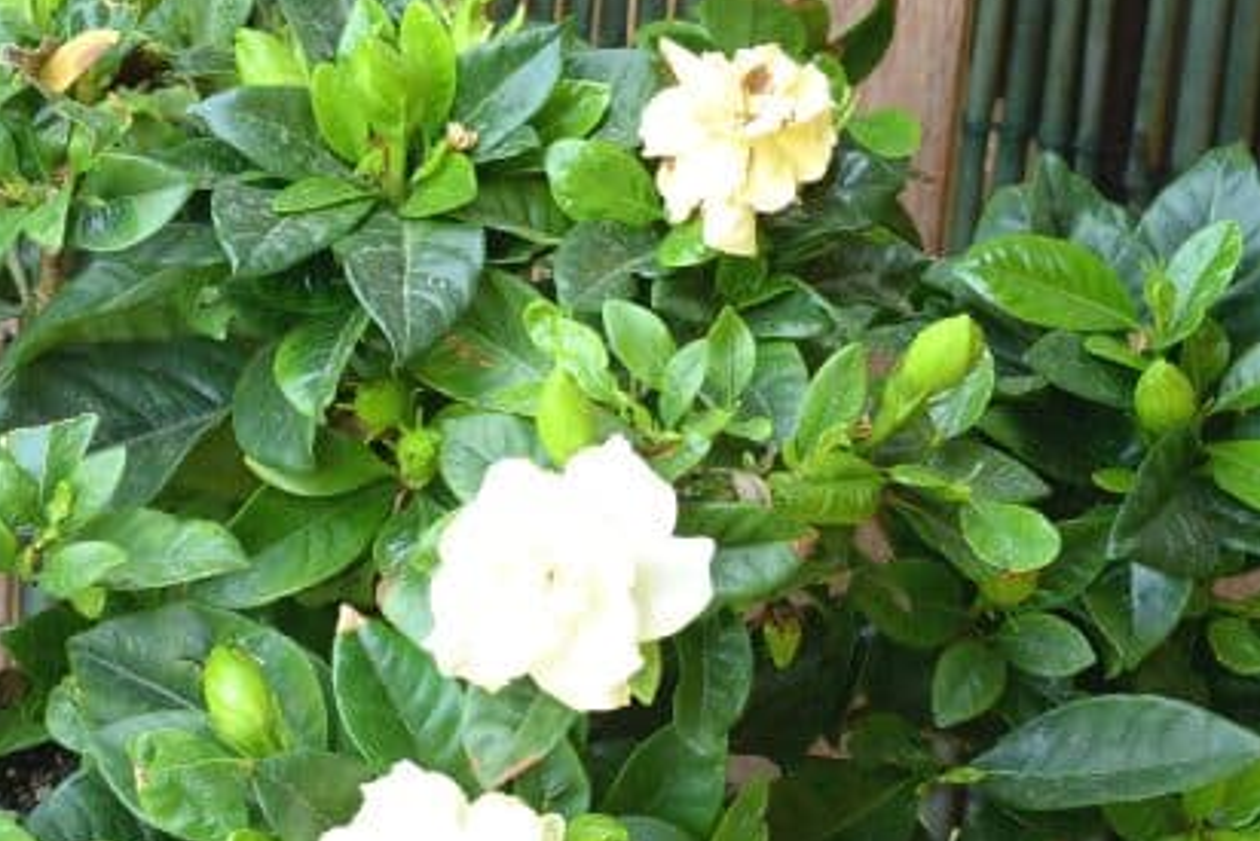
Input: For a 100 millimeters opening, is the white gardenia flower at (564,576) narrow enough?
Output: yes
